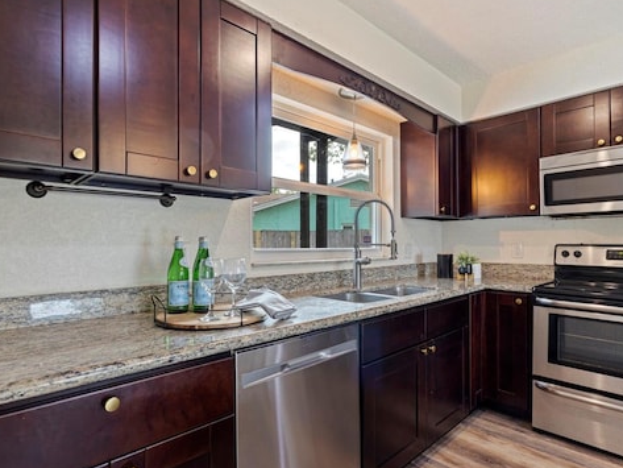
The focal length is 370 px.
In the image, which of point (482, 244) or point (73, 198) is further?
point (482, 244)

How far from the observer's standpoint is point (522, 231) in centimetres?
294

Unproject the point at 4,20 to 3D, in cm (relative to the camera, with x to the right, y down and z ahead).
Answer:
(-82, -57, 104)

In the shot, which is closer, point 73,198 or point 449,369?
point 73,198

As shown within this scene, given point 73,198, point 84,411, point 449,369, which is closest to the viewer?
point 84,411

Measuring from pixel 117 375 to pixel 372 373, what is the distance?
3.58 feet

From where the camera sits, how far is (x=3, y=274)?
1.29m

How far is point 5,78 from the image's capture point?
3.41 feet

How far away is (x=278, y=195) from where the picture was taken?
7.50 ft

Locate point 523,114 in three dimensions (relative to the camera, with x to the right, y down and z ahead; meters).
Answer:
(1.57, -0.88, 2.71)

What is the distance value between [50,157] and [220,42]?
0.77 metres

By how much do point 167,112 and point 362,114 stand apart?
1.69 m

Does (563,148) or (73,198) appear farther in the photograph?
(563,148)

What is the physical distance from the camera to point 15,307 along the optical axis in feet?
4.23

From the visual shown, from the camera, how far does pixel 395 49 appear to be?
2.35 metres

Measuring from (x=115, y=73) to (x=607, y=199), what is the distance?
2.71 metres

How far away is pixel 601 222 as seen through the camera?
2558 mm

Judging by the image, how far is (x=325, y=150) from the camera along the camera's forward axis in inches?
102

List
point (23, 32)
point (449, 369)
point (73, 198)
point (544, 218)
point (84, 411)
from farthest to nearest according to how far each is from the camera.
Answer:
1. point (544, 218)
2. point (449, 369)
3. point (73, 198)
4. point (23, 32)
5. point (84, 411)

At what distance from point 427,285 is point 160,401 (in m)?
2.02

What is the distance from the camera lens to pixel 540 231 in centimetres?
284

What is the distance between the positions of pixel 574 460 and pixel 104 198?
2.74 meters

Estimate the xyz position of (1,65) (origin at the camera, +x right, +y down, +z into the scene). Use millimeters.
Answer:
(-825, -448, 1033)
